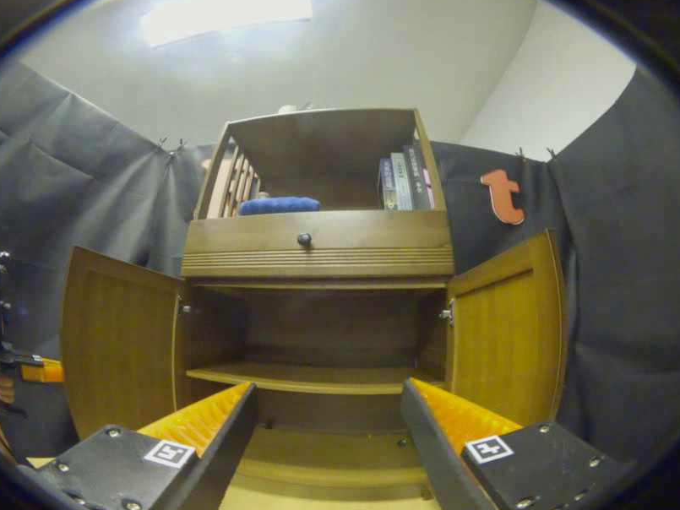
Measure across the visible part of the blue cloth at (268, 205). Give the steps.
Physical size ≈ 18.0 cm
Edges: (239, 207), (319, 203)
Apparent size = √((319 - 239)² + (207 - 203)²) = 80 px
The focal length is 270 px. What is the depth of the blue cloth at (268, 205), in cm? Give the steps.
Depth = focal length · physical size / apparent size = 270 · 18.0 / 80 = 60.8 cm
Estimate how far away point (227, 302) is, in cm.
74.3
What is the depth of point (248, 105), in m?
2.091
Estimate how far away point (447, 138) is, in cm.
249.7
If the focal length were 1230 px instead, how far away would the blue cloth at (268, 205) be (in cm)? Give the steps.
Depth = focal length · physical size / apparent size = 1230 · 18.0 / 80 = 276.8 cm
